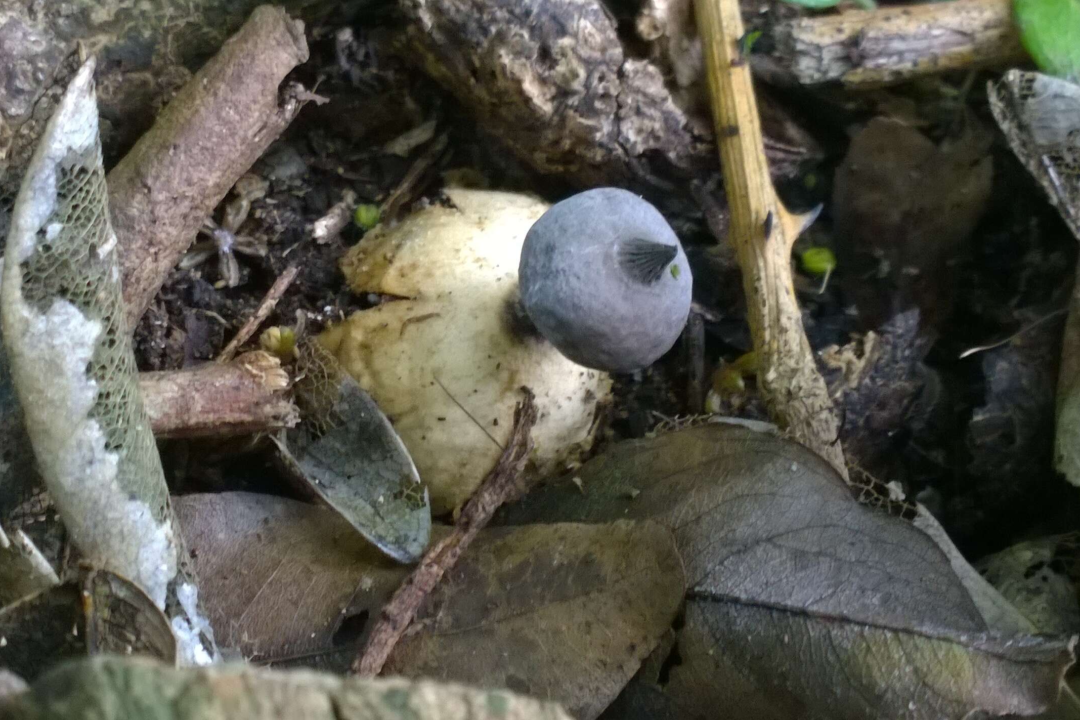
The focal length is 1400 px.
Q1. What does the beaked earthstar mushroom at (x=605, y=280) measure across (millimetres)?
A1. About 18 mm.

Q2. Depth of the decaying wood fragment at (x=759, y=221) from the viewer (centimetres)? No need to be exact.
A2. I'd say 16 cm.

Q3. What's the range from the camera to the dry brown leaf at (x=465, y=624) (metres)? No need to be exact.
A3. Roughly 0.13 m.

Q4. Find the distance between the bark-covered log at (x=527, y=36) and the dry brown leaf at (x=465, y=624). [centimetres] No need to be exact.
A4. approx 6 cm

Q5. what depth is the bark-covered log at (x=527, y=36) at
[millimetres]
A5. It's about 154 mm away.

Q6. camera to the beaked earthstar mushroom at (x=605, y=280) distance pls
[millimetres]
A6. Roughly 136 mm.

